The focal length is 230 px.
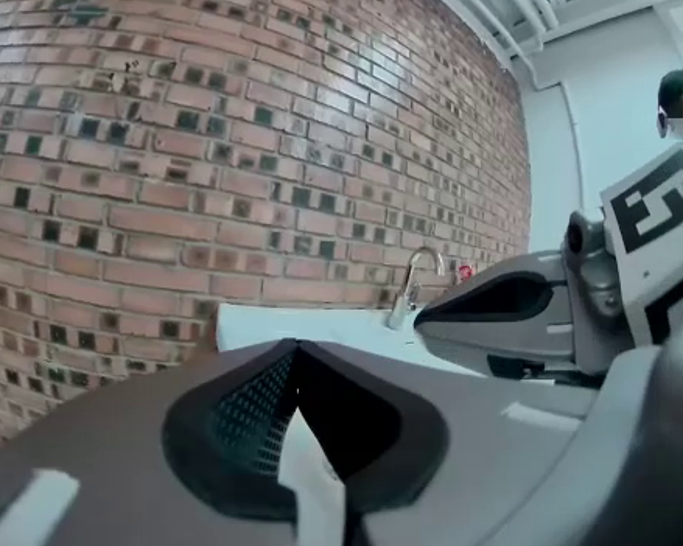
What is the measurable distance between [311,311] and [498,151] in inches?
51.35

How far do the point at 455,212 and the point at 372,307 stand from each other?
0.524m

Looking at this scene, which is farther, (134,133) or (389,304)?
(389,304)

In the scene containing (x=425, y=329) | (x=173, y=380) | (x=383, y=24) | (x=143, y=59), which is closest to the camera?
(x=173, y=380)

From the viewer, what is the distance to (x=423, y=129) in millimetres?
755

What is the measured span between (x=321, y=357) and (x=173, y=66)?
65.4 cm

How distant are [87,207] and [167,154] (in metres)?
0.212

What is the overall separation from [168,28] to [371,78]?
2.017ft

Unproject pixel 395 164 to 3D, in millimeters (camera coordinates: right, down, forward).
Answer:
(185, -342, 704)

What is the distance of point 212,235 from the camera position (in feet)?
1.510

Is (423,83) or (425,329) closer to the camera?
(425,329)

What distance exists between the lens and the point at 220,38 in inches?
13.67

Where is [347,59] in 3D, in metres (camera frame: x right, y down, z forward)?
(0.049, -0.647, 0.546)

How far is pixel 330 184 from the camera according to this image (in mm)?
592

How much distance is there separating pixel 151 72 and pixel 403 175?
774mm

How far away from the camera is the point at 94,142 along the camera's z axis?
0.271 meters

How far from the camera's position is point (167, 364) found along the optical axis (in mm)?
461

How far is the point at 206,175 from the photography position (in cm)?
42.3

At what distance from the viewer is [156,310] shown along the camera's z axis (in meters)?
0.426

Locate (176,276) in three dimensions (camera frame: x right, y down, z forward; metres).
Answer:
(-0.354, 0.020, 0.436)

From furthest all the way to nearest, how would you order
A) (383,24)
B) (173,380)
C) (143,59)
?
(383,24) > (143,59) > (173,380)

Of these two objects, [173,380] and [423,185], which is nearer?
[173,380]

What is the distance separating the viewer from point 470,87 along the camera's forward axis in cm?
91.9
